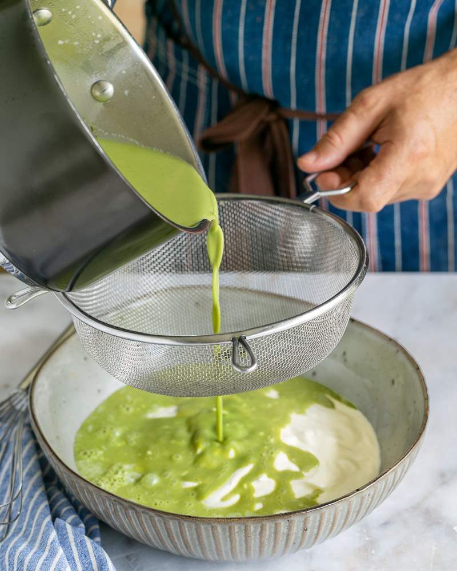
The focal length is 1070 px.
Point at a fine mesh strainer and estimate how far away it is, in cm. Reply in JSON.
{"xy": [256, 302], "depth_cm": 73.9}
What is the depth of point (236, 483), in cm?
62.2
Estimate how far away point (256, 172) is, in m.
0.850
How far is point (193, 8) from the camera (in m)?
0.817
